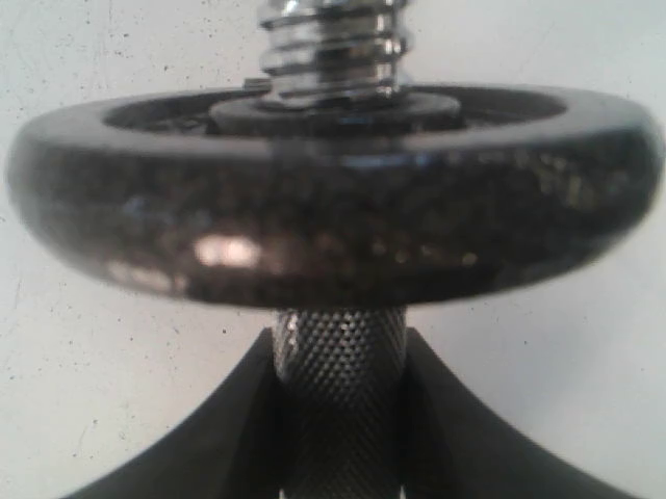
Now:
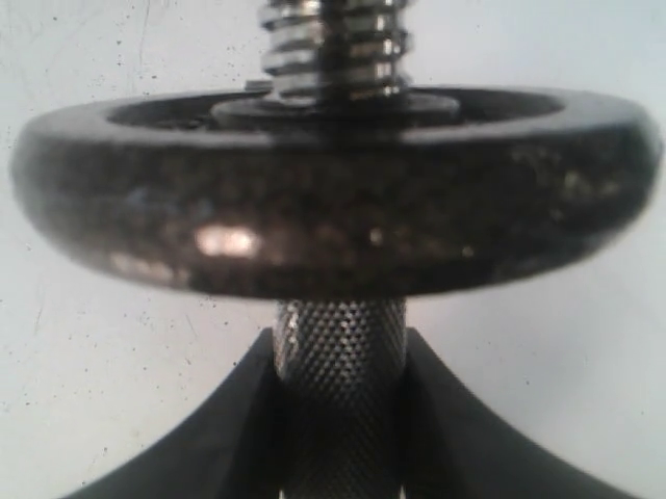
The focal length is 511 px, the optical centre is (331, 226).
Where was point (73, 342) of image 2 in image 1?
[56, 314]
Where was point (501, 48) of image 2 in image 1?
out of view
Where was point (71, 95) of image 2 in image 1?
[39, 54]
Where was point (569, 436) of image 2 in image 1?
[572, 395]
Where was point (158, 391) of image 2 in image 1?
[147, 361]
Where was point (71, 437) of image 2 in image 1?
[58, 410]
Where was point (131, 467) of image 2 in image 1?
on the gripper
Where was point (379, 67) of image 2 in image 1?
moved
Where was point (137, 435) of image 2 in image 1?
[127, 406]
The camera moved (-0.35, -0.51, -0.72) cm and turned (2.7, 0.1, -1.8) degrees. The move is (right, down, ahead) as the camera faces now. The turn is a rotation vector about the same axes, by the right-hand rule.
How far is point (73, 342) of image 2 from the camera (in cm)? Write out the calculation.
Same point in image 1: (56, 314)
Lens distortion: small
With the camera's turn undone = (56, 314) rotated by (-2.7, -0.1, 1.8) degrees = (49, 330)
Shift in x = 49 − 73 = -24 px
Pixels from centre = 49 − 331 = -282 px
Depth = (focal length × move right − pixels from centre × move ahead) / shift = (511 × (-0.35) − (-282) × (-0.72)) / (-24) = (-178.85 − 203.04) / (-24) = -381.89 / (-24) = 15.9 cm
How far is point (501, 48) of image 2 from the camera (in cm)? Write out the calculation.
Same point in image 1: out of view, so can't triangulate
Depth by eye ≈ 20.7 cm
